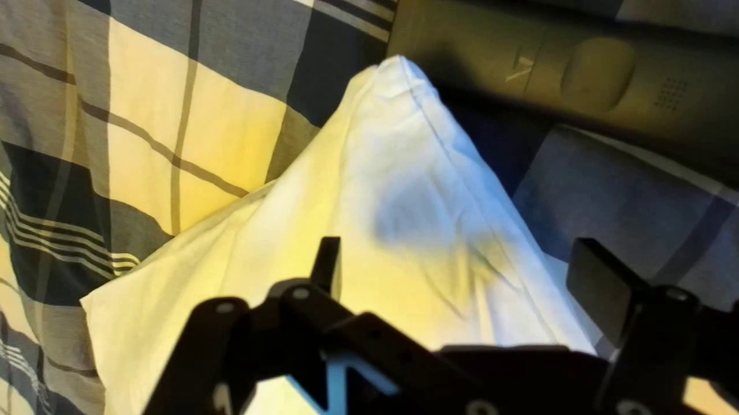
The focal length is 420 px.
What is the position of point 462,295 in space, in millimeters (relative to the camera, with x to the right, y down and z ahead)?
(38, 37, 181)

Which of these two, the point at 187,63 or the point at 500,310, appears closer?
the point at 500,310

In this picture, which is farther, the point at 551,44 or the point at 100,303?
the point at 100,303

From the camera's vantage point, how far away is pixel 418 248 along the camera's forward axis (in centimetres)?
18.3

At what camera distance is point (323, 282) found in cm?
12.6

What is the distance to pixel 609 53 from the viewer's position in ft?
0.59

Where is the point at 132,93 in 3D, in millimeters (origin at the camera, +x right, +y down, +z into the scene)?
(-182, -88, 321)

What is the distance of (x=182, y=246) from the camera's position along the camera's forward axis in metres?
0.31

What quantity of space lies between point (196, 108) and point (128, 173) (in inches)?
4.20

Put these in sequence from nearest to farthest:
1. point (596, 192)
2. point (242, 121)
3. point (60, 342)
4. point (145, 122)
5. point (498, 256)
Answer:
point (498, 256) → point (596, 192) → point (242, 121) → point (145, 122) → point (60, 342)

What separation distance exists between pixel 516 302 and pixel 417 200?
62 millimetres

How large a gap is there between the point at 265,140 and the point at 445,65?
0.13 metres

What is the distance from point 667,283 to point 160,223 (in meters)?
0.36

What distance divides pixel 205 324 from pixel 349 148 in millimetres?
106

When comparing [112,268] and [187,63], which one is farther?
[112,268]

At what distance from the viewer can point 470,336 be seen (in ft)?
0.60

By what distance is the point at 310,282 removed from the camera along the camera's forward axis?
12.2cm

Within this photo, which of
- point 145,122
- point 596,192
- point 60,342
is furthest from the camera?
point 60,342

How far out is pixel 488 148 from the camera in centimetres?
22.2

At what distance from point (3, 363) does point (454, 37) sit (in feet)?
2.62

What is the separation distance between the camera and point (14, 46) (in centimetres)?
36.8

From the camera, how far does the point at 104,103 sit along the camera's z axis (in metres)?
0.34

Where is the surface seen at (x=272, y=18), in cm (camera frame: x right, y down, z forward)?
(-6.1, -11.6, 25.7)
